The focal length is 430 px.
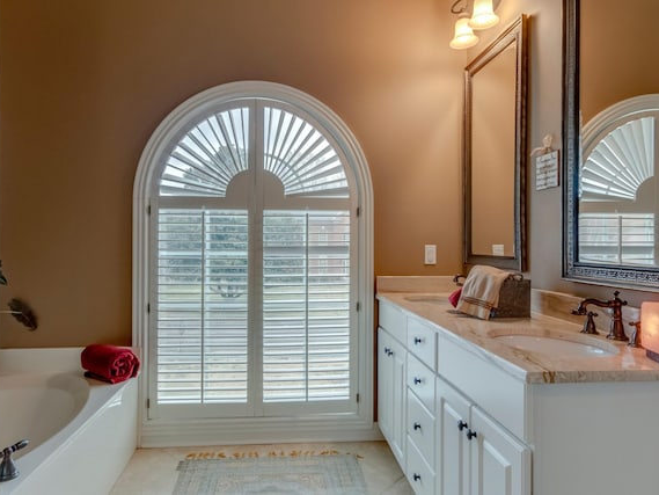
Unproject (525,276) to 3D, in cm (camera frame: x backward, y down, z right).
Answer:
(-208, 14, 95)

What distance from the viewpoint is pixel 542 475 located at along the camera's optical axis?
3.46 feet

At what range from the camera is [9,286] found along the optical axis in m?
2.51

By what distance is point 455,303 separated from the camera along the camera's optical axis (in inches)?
78.7

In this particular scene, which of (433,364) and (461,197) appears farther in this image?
(461,197)

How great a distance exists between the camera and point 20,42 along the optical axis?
2510 millimetres

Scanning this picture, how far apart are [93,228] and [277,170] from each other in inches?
44.1

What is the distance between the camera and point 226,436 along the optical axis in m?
2.58

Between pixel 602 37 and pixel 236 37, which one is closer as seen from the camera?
pixel 602 37

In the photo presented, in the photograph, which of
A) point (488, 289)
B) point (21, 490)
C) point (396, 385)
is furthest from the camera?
point (396, 385)

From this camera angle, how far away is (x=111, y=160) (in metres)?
2.55

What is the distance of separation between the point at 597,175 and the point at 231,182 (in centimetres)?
186

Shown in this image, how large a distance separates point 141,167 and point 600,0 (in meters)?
2.35

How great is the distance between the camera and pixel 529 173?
6.71 ft

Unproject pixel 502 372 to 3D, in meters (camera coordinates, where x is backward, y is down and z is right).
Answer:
(-1.17, 0.34, 0.47)

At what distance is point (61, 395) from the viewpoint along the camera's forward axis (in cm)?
232

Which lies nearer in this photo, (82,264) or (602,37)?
(602,37)

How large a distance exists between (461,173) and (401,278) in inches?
30.1

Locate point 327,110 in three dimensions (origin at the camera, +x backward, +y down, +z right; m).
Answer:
(-2.61, -0.82, -0.01)

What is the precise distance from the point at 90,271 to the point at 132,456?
1.07m

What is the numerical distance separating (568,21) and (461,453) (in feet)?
5.70

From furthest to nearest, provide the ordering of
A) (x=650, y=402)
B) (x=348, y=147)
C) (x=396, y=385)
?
(x=348, y=147)
(x=396, y=385)
(x=650, y=402)

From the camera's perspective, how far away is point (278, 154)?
2.59 m
